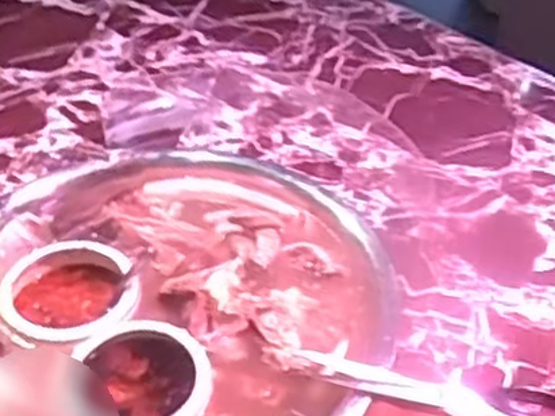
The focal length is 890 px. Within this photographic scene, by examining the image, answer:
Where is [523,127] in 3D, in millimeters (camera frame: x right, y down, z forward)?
(291, -95, 1059)

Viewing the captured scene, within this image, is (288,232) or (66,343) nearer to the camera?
(66,343)

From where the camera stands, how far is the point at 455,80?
1.13 metres

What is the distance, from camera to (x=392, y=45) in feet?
3.94

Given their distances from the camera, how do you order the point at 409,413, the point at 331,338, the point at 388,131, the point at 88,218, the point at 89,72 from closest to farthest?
the point at 409,413, the point at 331,338, the point at 88,218, the point at 388,131, the point at 89,72

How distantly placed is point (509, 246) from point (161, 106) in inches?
17.30

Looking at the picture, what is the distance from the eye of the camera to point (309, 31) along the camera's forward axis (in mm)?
1210

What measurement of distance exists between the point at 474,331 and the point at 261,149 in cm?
33.5

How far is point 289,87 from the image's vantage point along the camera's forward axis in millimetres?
1099

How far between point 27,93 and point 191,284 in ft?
1.28

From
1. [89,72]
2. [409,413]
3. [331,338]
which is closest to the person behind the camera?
[409,413]

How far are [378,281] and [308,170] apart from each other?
18.1 cm

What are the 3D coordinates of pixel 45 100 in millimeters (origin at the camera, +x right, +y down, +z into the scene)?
(-281, -129, 1081)

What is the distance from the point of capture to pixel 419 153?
1.00 metres

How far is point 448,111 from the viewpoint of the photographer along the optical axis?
3.569 ft

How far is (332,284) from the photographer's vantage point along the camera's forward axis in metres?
0.86

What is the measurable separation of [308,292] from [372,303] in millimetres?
62

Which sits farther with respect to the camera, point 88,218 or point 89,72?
point 89,72

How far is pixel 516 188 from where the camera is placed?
38.16 inches

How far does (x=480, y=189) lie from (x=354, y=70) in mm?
278

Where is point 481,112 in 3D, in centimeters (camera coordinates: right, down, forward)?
(24.9, -11.6, 109.0)

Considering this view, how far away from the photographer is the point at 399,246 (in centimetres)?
89.4
